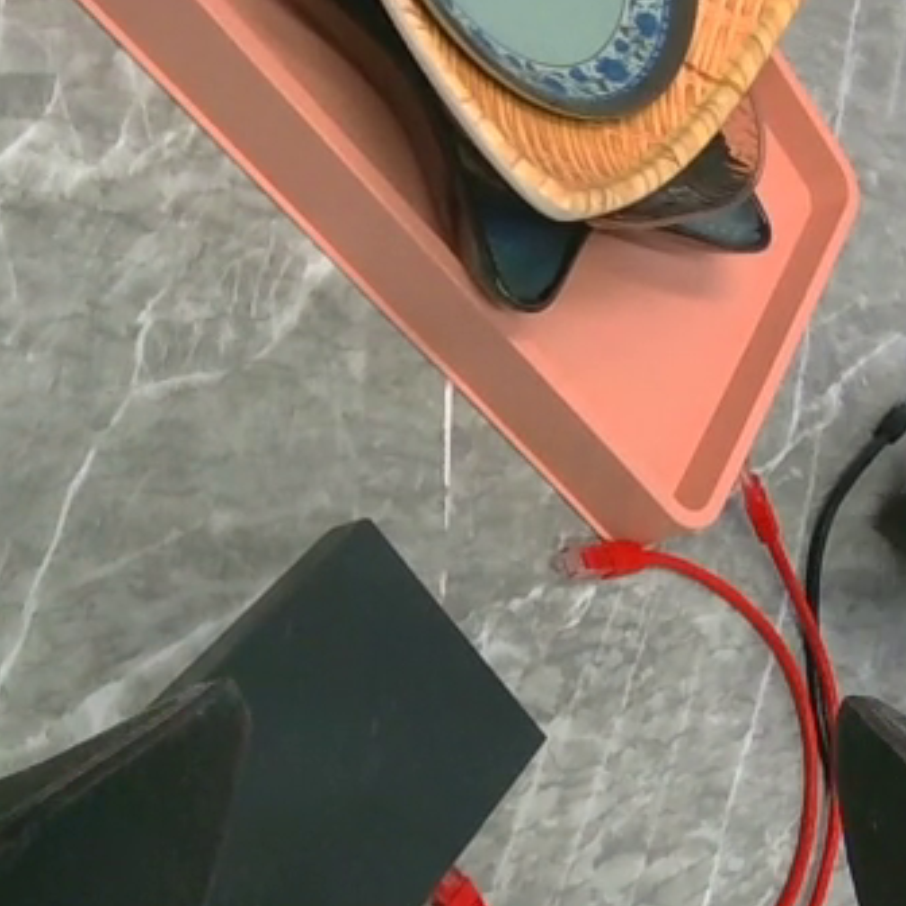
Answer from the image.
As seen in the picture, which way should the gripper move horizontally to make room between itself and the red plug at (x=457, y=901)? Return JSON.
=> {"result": "right"}
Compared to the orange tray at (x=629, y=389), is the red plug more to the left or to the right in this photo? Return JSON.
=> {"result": "left"}
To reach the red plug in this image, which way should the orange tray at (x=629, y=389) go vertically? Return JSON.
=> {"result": "down"}
